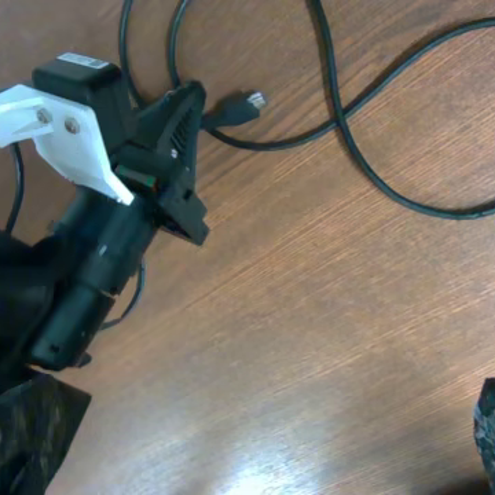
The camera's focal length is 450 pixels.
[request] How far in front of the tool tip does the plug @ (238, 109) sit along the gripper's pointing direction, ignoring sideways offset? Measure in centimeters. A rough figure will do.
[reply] 28cm
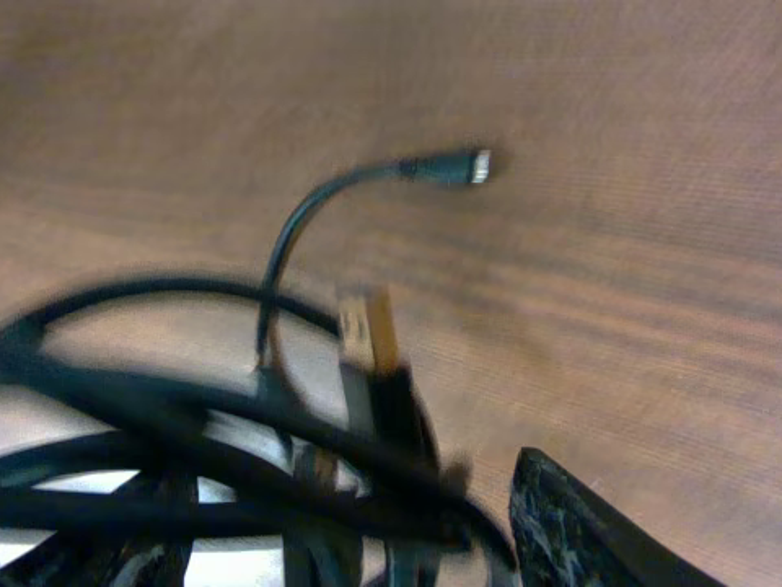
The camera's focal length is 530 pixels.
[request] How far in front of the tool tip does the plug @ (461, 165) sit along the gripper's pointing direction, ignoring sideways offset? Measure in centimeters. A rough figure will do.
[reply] 17cm
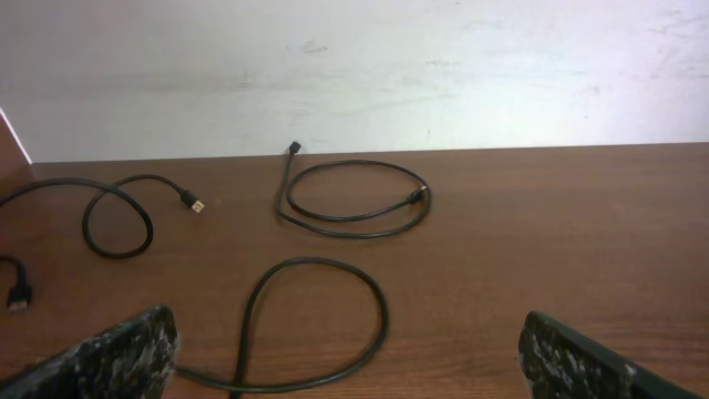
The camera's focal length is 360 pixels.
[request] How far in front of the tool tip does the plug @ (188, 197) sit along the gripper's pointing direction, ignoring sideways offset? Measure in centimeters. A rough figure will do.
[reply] 35cm
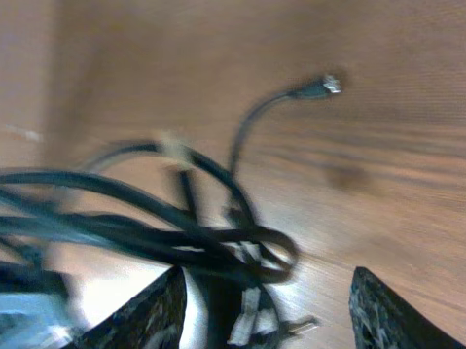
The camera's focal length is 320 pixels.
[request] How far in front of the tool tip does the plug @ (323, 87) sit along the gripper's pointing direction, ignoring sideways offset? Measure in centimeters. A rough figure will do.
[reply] 19cm
